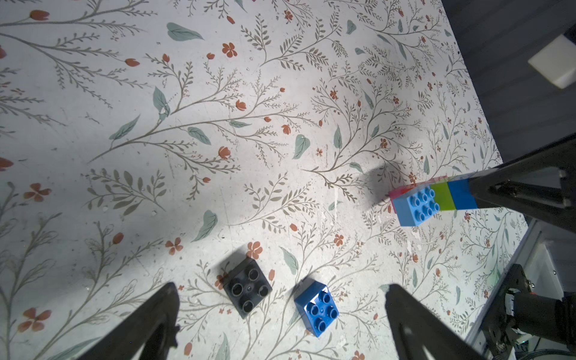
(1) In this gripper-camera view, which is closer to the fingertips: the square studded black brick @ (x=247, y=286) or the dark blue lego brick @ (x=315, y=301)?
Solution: square studded black brick
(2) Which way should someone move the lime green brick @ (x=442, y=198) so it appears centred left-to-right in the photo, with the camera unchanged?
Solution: left
